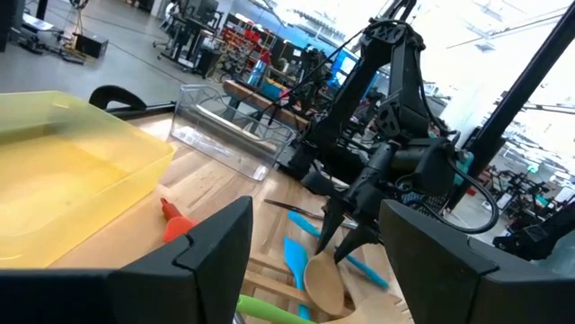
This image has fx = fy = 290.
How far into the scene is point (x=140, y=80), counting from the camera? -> 376.9 centimetres
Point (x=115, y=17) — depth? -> 504.4 centimetres
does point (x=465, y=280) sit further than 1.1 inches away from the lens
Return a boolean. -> true
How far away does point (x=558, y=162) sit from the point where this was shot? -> 353.6 centimetres
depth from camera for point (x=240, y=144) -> 62.8 centimetres
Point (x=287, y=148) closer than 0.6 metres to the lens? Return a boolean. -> false
